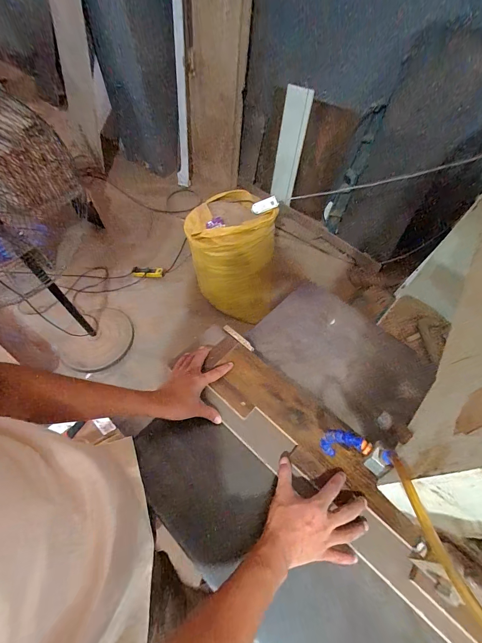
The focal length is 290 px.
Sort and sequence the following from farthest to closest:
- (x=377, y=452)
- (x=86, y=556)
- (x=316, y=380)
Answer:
1. (x=316, y=380)
2. (x=377, y=452)
3. (x=86, y=556)

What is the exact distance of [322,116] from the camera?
164.7 centimetres

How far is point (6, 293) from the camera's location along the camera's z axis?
1.117 metres

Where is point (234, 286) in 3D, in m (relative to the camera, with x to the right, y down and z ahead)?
(-0.035, -0.183, 1.549)

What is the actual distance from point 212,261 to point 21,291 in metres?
0.783

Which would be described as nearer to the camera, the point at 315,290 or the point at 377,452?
the point at 377,452

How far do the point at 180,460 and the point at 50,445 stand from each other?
0.891 feet

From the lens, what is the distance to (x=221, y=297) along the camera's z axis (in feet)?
5.384

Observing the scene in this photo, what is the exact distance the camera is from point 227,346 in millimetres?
611

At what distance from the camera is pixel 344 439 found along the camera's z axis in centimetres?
37.3

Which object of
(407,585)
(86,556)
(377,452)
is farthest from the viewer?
(407,585)

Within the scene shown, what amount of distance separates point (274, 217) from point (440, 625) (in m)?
1.327

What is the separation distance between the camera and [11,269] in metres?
1.047

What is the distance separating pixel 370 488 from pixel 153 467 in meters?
0.370

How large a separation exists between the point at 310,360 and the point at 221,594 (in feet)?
1.382

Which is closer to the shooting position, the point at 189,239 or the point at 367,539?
the point at 367,539

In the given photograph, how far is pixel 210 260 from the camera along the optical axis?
1.413 metres

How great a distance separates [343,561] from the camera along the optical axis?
16.92 inches

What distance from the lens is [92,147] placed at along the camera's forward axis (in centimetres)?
192.1

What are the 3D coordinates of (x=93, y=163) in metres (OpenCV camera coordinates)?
(-1.052, -1.126, 2.103)

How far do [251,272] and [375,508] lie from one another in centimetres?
118.2

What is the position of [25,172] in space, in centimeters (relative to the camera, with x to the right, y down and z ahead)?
(-114.9, -79.8, 157.4)

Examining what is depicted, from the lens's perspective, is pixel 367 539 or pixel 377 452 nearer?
pixel 377 452
